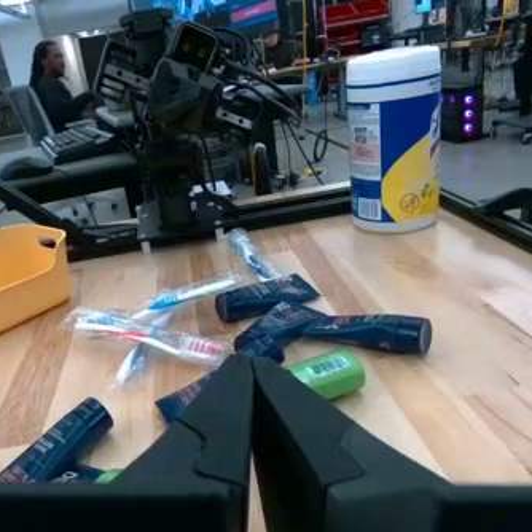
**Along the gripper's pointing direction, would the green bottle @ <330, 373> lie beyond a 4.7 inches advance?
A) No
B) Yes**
B)

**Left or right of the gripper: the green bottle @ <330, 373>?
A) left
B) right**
B)

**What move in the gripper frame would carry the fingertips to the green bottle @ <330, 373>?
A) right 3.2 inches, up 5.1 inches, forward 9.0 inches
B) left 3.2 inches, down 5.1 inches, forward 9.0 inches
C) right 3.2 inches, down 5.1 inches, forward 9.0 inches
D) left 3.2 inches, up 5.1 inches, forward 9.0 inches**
C)

